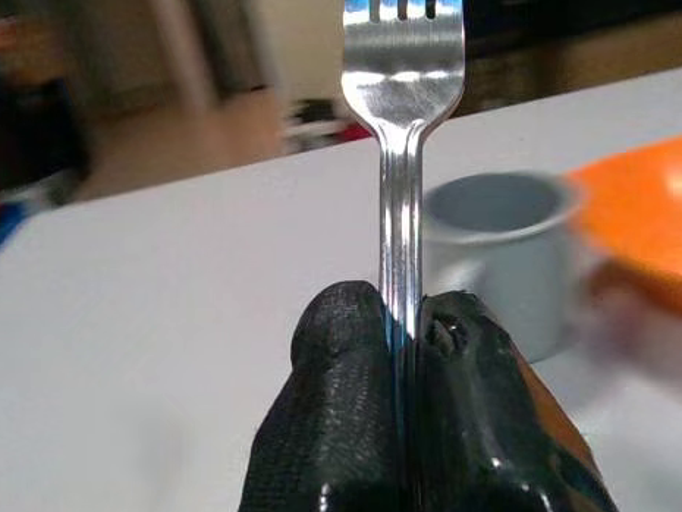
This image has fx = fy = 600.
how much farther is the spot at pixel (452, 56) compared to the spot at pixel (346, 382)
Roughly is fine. Depth difference is 0.05 meters.
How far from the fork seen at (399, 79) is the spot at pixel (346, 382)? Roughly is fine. Close to 0.07 meters.
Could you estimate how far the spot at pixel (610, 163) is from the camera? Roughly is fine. The camera is 0.36 meters from the spot at pixel (610, 163).
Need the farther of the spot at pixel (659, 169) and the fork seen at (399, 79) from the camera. the spot at pixel (659, 169)
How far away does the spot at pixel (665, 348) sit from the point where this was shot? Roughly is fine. Around 0.30 meters.
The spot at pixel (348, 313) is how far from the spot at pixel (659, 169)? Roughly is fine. The distance is about 0.35 meters.
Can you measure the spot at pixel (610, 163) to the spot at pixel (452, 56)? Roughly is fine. Around 0.28 meters, point to point.
